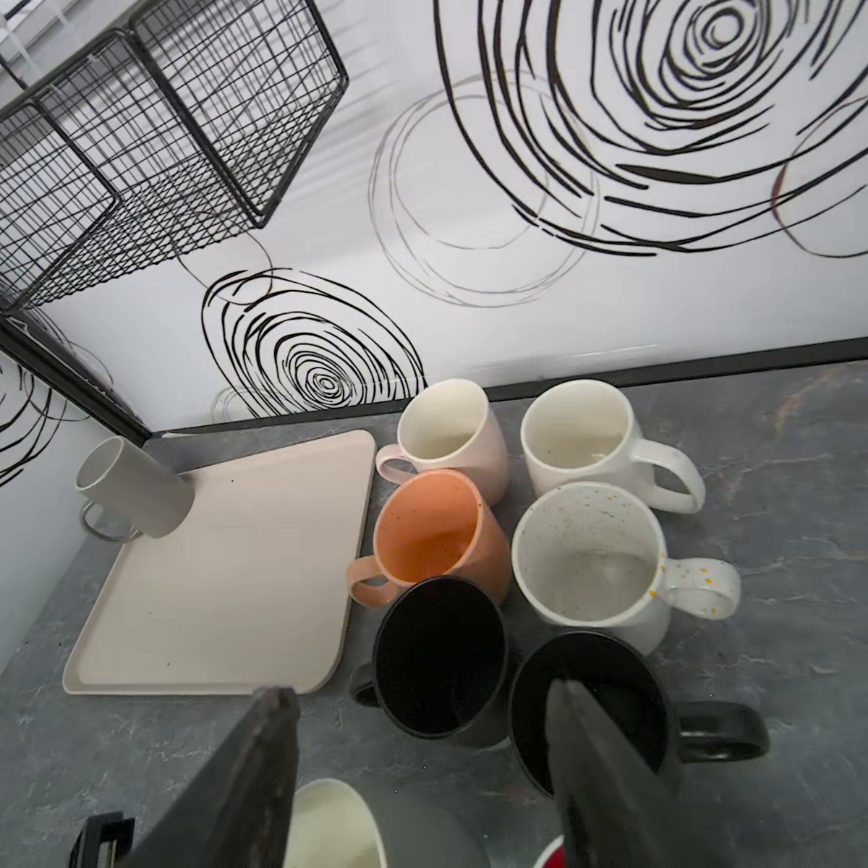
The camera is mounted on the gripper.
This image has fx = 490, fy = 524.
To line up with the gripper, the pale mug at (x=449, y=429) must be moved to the left in this image.
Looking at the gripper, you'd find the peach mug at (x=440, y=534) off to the right in this shot.
